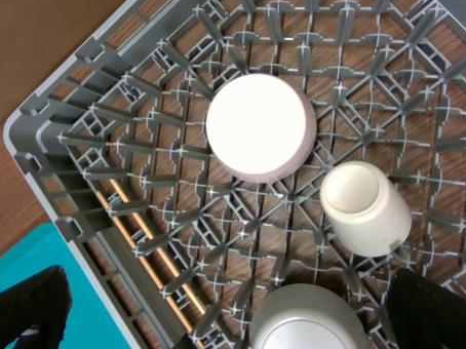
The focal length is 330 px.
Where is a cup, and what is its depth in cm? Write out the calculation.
Position in the image: (363, 203)
Opposite edges: (332, 229), (395, 188)
Apparent size = sqrt((395 - 332)^2 + (229 - 188)^2) = 75 px
Actual size ≈ 6.3 cm
Depth = focal length * actual size / apparent size = 330 * 6.3 / 75 = 27.7 cm
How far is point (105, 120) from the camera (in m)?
0.459
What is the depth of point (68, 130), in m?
0.455
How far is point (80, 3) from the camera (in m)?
0.417
